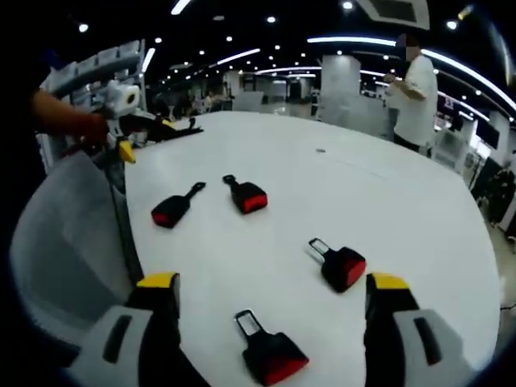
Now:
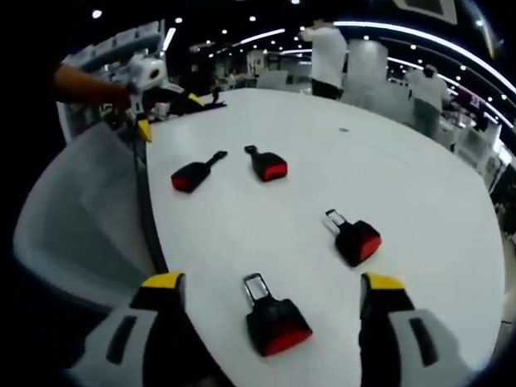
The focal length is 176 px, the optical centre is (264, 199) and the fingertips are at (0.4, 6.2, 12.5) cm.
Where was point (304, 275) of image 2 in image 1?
[293, 306]
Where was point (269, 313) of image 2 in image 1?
[264, 347]
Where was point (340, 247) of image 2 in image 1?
[326, 275]
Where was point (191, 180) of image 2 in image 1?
[171, 215]
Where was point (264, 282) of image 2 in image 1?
[255, 318]
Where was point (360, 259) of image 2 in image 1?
[347, 285]
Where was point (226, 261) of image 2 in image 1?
[215, 298]
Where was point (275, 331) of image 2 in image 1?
[273, 363]
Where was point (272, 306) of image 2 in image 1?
[266, 340]
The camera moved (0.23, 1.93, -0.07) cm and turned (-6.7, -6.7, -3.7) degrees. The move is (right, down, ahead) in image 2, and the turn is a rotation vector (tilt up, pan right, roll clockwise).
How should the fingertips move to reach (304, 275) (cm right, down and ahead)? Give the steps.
Same point in image 1: (293, 306)
Lens distortion: too large to triangulate
Estimated depth: about 18.7 cm
Right of the camera: about 4.6 cm
Down from the camera: about 8.7 cm
From the fingertips = (right, down, depth) - fingertips = (4.6, 8.7, 18.7) - (0.4, 6.2, 12.5) = (4.2, 2.5, 6.2) cm
If I closed now, would that point be between the fingertips? no
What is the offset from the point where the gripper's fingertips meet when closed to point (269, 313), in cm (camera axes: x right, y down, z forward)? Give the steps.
Same point in image 1: (264, 347)
Lens distortion: too large to triangulate
Estimated depth: about 13.1 cm
Right of the camera: about 0.4 cm
Down from the camera: about 10.0 cm
From the fingertips = (right, down, depth) - fingertips = (0.4, 10.0, 13.1) - (0.4, 6.2, 12.5) = (0.0, 3.8, 0.6) cm
If I closed now, would that point be between the fingertips? no
